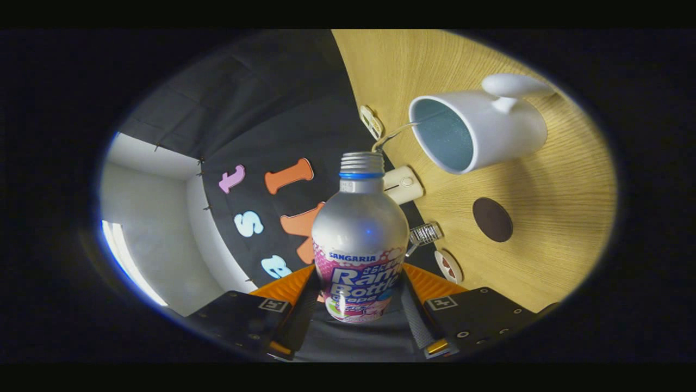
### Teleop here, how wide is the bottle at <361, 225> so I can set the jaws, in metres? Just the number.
0.059

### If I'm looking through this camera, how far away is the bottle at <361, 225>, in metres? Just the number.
0.094

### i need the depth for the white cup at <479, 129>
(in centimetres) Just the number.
8.2

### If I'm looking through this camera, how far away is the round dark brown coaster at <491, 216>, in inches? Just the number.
8.8

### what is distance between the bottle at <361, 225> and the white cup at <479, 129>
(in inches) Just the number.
4.0

